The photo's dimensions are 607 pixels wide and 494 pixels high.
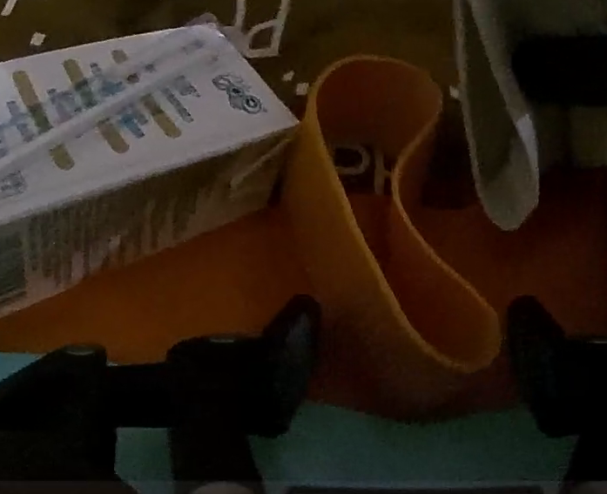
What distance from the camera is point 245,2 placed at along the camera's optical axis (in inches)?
9.04

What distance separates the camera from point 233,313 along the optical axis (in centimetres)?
17.4

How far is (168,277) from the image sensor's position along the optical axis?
0.588 feet

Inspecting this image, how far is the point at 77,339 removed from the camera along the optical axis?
15.8 centimetres

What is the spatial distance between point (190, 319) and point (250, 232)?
0.124 feet

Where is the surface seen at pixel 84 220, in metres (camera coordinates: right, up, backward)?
(-0.054, 0.005, -0.154)

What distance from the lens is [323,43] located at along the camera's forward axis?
22.1 centimetres

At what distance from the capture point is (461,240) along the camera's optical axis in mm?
197

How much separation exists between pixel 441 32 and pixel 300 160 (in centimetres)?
8.3

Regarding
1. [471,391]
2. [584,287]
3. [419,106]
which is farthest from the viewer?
[419,106]

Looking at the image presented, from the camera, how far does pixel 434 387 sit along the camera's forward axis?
15.3 centimetres

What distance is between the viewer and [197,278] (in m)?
0.181

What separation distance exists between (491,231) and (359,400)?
0.070 metres

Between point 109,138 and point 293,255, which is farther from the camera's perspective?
point 293,255

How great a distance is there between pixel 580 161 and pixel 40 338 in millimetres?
171

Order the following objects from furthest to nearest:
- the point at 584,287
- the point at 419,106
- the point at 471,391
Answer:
the point at 419,106
the point at 584,287
the point at 471,391

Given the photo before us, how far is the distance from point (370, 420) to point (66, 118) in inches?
4.22

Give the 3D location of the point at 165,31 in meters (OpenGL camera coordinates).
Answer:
(-0.044, 0.064, -0.191)

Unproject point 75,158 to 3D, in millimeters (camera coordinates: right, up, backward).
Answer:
(-56, 20, -152)

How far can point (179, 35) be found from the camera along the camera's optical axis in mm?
193

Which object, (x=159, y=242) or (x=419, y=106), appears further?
(x=419, y=106)

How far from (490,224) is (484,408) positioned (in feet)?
0.207

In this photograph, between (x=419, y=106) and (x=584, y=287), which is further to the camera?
(x=419, y=106)
